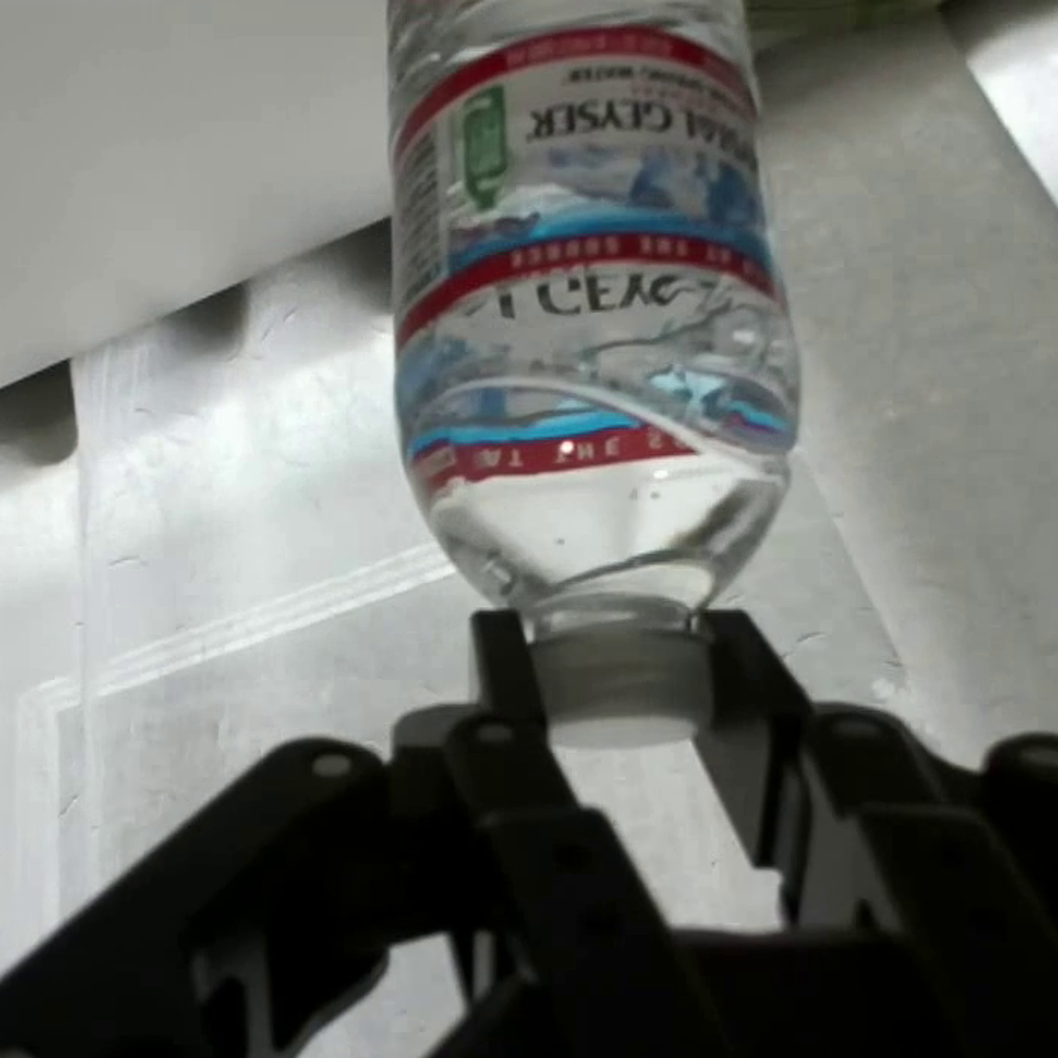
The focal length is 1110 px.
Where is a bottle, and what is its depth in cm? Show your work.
Position in the image: (592, 328)
Edges: (397, 375), (796, 365)
Span in the image = √((796 - 397)² + (375 - 365)²) = 399 px
Real span ≈ 5.8 cm
Distance from the camera = focal length × real span / span in the image = 1110 × 5.8 / 399 = 16.1 cm
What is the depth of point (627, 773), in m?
0.306
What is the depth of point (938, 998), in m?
0.081
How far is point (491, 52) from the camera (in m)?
0.163
